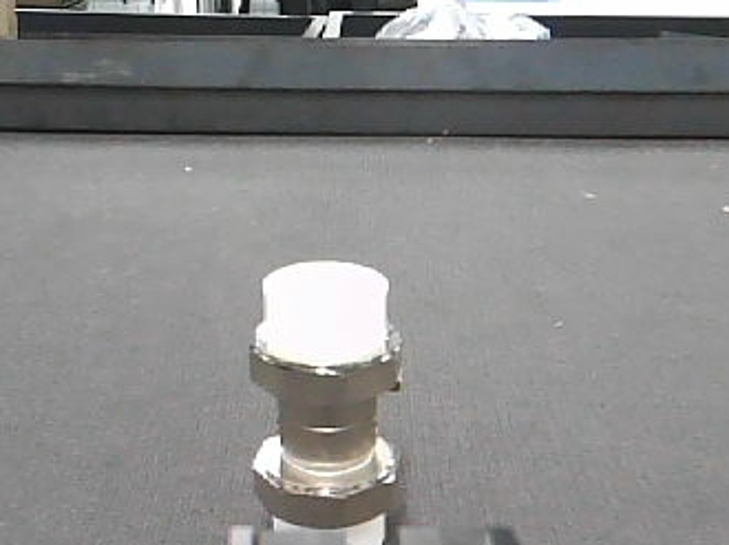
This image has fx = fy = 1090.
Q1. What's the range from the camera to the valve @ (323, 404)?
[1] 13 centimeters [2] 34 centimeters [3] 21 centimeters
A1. 2

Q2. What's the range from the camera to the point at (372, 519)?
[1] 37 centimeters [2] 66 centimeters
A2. 1

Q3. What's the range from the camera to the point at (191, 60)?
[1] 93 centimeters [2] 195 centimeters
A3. 1

